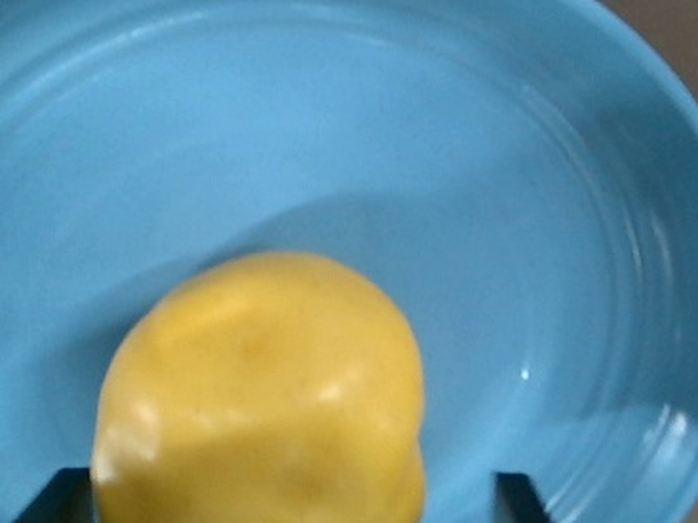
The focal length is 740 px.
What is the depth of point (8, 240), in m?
0.147
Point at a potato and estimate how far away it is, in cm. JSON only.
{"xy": [259, 449], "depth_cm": 12.3}
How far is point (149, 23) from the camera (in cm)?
13.3
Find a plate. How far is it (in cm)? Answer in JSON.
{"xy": [309, 90], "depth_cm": 14.3}
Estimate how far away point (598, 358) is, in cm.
17.3
